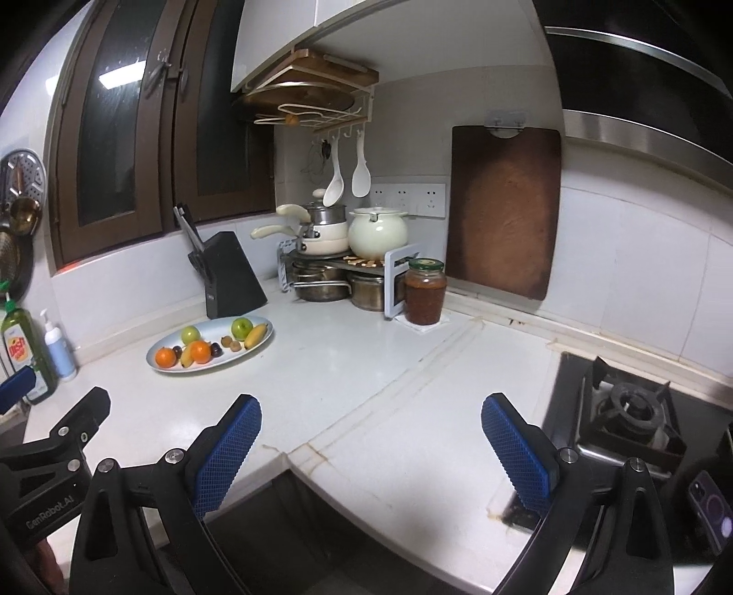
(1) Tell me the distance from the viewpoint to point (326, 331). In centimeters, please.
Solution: 64
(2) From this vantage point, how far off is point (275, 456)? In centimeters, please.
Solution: 32
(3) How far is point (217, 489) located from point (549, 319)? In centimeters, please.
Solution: 70
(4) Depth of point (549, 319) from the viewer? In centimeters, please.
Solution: 58
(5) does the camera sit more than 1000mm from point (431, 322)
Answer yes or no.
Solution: No.
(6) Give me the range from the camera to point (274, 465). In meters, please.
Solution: 0.32
